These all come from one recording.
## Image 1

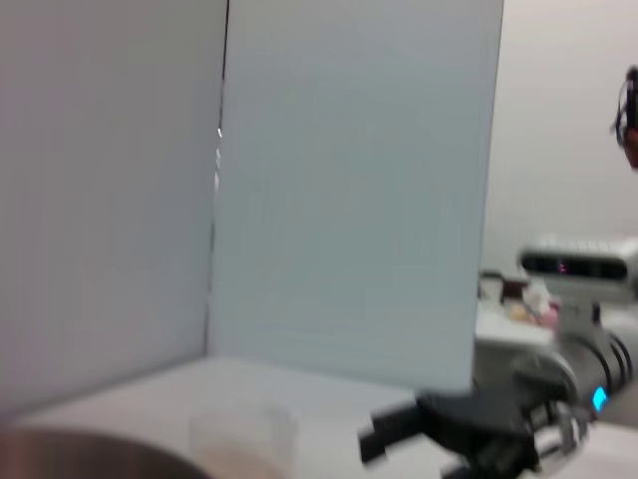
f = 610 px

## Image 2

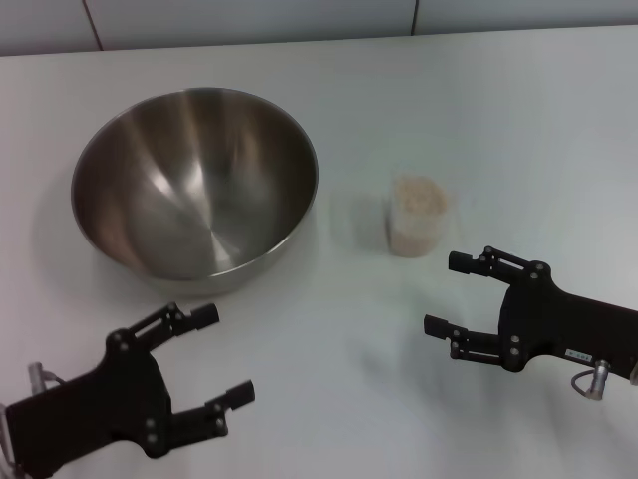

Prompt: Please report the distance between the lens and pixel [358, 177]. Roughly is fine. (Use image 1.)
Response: 79cm

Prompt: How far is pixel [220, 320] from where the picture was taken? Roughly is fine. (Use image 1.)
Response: 90cm

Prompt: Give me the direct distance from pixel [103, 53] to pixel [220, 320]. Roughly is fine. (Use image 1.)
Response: 41cm

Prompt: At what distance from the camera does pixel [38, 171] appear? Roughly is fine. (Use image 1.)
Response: 60cm

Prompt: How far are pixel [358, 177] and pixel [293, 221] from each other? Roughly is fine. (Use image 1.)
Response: 11cm

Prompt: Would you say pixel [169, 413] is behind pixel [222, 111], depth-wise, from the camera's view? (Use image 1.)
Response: no

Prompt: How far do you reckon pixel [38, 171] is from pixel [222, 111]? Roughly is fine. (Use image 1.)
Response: 34cm

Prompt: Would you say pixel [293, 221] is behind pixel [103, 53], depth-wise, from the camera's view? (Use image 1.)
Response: yes

